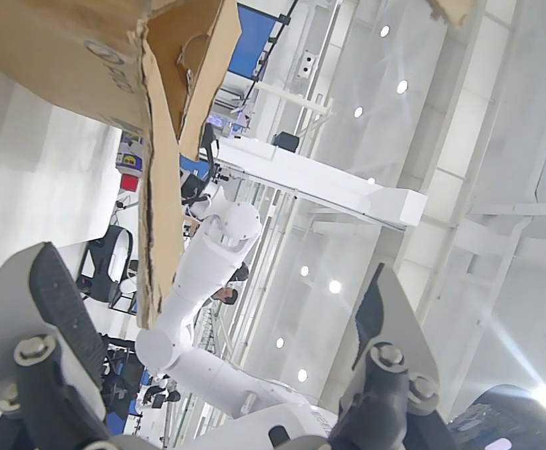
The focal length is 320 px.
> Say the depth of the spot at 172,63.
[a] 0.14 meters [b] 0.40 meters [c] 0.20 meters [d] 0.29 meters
[b] 0.40 meters
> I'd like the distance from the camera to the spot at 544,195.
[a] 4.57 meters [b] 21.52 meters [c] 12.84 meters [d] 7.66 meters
[a] 4.57 meters
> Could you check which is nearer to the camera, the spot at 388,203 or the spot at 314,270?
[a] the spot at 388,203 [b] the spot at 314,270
[a] the spot at 388,203
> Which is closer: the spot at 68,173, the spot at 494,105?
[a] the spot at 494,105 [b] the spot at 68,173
[b] the spot at 68,173
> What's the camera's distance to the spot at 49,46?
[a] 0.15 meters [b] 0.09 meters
[a] 0.15 meters
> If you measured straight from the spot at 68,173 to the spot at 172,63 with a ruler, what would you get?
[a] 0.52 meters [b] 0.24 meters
[b] 0.24 meters
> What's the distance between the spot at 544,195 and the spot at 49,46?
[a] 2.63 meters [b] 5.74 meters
[b] 5.74 meters
